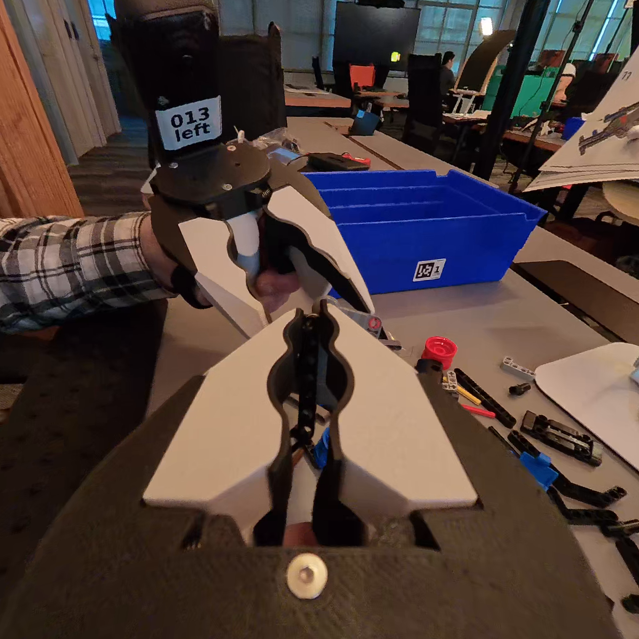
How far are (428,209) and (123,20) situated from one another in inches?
21.27

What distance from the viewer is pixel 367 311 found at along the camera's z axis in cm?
17.6

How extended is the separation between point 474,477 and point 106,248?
32.2cm

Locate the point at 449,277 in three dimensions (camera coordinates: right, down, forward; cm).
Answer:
(17.6, -5.4, 47.0)

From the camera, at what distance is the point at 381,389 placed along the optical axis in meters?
0.09

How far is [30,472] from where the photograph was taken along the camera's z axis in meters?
0.21

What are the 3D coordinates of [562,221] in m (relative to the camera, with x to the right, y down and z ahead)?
(1.405, -0.557, 2.047)

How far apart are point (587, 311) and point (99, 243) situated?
561 mm

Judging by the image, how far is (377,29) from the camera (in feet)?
17.02

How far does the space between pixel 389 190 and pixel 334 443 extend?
0.57m

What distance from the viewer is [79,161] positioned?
12.302 ft

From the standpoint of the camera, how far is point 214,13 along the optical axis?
6.61 inches

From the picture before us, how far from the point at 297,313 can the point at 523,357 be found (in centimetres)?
33.5

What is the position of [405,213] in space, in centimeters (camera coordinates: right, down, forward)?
(14.9, -18.1, 60.9)

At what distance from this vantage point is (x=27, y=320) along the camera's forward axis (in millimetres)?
314

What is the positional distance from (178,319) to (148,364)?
0.278ft

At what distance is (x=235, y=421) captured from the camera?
0.254 feet

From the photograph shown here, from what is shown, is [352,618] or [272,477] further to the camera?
[272,477]

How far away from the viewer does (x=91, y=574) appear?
0.05 meters
